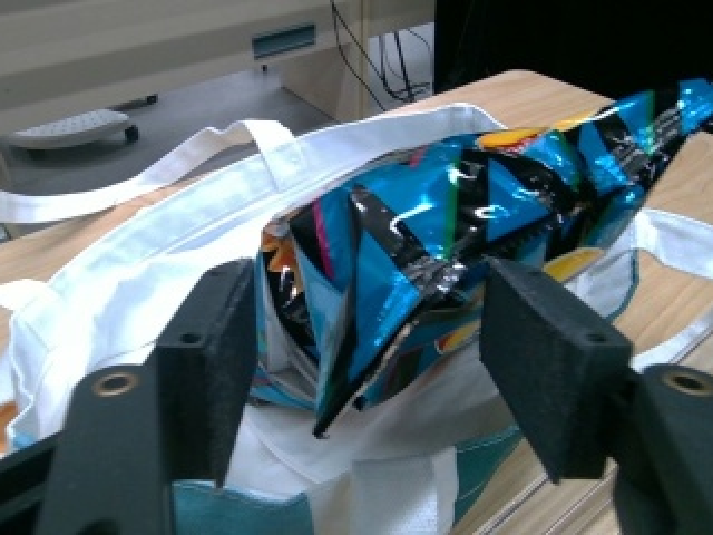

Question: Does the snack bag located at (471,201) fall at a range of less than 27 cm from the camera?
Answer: Yes.

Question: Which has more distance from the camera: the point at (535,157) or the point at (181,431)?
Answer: point at (535,157)

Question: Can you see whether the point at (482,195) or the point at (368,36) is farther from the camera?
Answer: point at (368,36)

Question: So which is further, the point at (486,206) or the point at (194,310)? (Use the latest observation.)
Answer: point at (486,206)

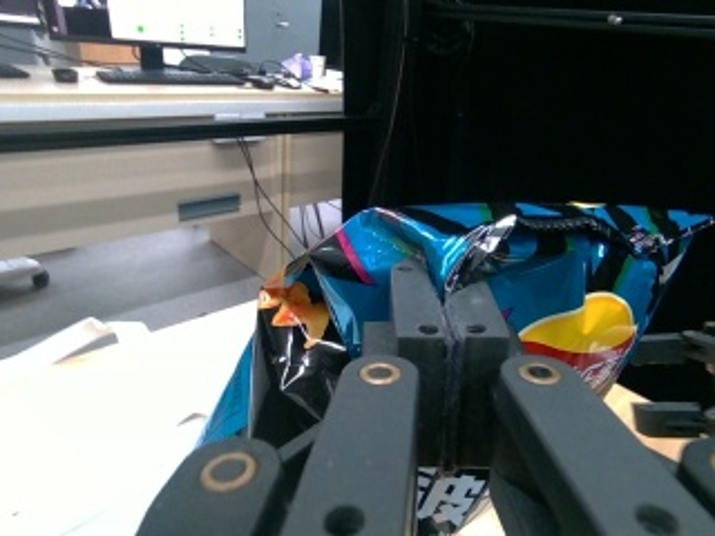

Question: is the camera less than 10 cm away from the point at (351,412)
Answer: Yes.

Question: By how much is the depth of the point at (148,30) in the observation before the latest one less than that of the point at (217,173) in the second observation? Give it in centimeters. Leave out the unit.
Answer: 37.0

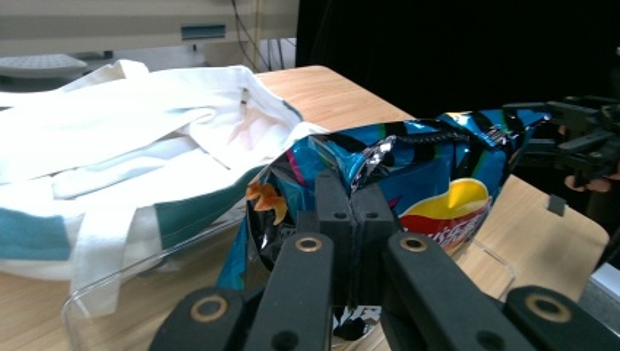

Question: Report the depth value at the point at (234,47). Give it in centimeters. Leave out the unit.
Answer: 169.3

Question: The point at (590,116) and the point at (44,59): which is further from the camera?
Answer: point at (44,59)

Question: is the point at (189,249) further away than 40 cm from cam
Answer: No.

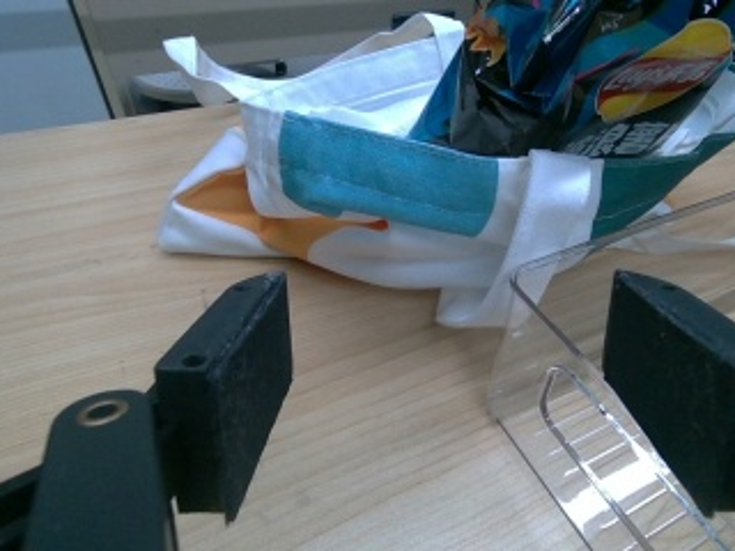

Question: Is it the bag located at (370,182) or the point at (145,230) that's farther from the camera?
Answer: point at (145,230)

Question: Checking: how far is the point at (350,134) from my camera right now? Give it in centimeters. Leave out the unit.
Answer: 19.8

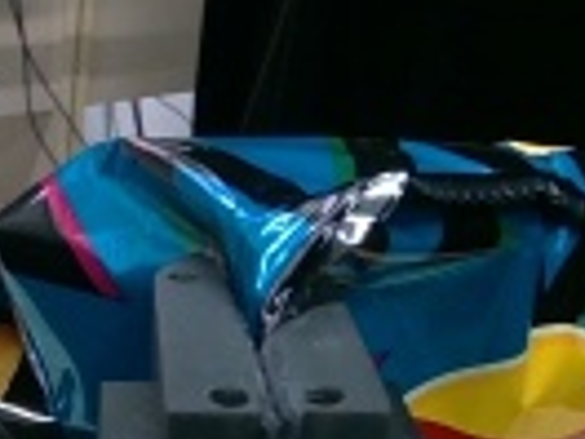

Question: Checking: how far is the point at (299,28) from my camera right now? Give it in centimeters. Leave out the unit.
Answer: 153.2

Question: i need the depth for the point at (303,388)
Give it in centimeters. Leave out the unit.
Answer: 8.6

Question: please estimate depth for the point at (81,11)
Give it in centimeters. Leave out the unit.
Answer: 162.0

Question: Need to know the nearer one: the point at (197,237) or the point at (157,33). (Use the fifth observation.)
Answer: point at (197,237)

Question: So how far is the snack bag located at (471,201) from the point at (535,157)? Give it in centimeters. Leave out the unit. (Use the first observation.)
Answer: 3.5

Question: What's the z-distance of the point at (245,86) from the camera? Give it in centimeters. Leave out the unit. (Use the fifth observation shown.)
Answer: 158.3

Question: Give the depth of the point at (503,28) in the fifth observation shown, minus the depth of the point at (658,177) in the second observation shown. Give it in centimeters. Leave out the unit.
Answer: 39.1

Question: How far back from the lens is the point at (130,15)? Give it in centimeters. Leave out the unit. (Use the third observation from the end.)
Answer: 122.8

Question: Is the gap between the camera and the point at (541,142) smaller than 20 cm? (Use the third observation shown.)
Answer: No.

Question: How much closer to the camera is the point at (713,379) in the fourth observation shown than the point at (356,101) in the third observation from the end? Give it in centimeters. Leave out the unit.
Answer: 53.8

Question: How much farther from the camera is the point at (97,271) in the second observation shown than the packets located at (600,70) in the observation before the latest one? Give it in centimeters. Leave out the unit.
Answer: 167.9

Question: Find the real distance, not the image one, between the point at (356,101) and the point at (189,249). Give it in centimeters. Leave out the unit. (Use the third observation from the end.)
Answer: 42.6

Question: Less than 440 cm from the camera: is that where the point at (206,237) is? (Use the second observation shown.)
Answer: Yes.

